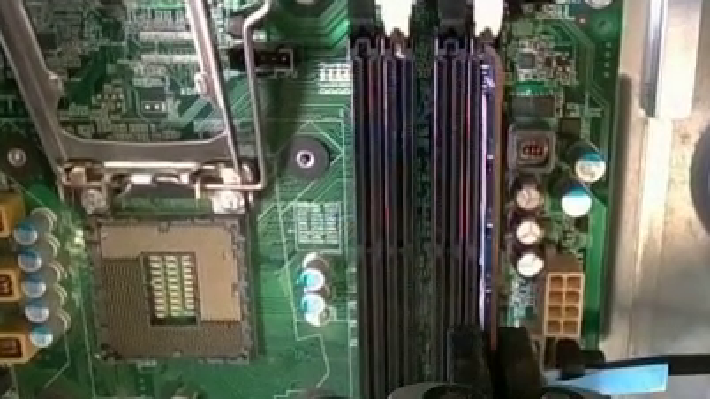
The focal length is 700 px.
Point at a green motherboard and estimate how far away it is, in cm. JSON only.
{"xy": [301, 228], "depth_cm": 18.7}
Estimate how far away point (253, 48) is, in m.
0.171
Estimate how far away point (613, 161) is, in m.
0.192
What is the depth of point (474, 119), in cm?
16.8
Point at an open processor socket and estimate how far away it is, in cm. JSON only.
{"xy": [168, 272], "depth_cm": 18.8}
